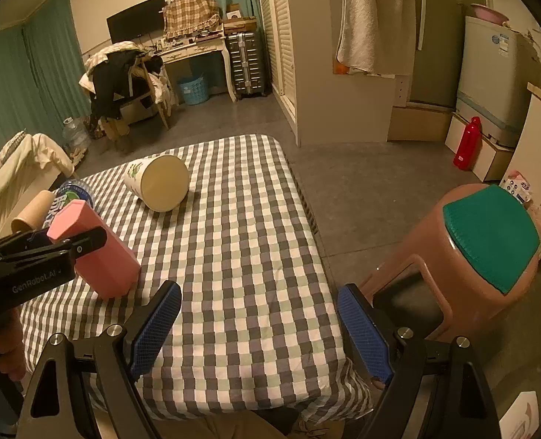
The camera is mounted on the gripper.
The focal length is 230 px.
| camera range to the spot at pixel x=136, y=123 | 209.0 cm |
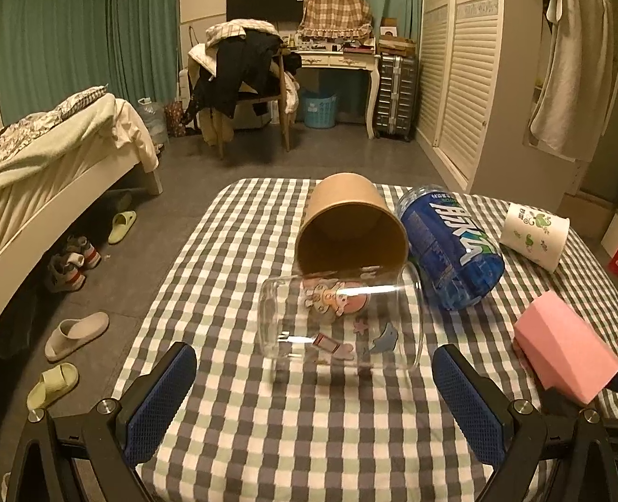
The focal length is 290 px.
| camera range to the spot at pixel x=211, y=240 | 30.0 cm |
